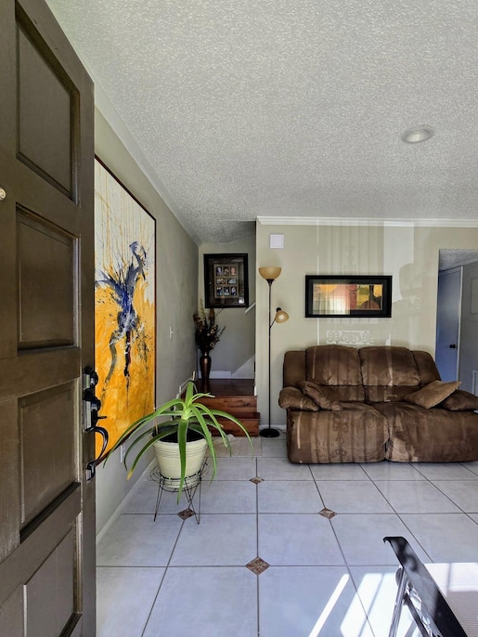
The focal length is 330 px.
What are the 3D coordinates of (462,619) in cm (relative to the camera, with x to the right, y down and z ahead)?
(70, 95, 93)

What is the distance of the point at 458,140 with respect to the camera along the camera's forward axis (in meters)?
2.20

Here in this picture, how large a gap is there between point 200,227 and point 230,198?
1.06 meters

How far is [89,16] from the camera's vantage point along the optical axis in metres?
1.44

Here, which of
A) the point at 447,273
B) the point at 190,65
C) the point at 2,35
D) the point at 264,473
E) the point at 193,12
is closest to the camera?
the point at 2,35

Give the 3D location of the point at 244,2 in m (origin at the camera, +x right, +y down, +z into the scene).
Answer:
(0.03, -1.16, 1.32)

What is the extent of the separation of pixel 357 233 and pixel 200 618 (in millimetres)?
3868

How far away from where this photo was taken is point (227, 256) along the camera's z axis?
17.1ft

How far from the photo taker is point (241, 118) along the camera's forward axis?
6.69 ft

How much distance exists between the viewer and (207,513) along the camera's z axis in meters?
2.14

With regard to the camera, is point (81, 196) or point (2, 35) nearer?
point (2, 35)

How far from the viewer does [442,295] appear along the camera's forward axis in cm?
546

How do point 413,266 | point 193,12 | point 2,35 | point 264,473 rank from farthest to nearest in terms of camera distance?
1. point 413,266
2. point 264,473
3. point 193,12
4. point 2,35

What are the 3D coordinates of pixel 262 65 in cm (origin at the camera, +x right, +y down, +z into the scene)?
(12, -116, 162)

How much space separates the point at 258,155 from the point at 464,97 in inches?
50.0

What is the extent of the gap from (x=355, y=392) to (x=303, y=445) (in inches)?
38.8

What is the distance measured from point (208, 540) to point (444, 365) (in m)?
4.96

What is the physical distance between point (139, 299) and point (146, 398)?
0.76 metres

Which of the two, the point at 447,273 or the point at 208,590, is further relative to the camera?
the point at 447,273

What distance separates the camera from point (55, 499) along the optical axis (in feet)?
3.28

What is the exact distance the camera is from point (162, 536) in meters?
1.91

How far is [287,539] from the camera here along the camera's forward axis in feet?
6.05

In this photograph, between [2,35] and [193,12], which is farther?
[193,12]
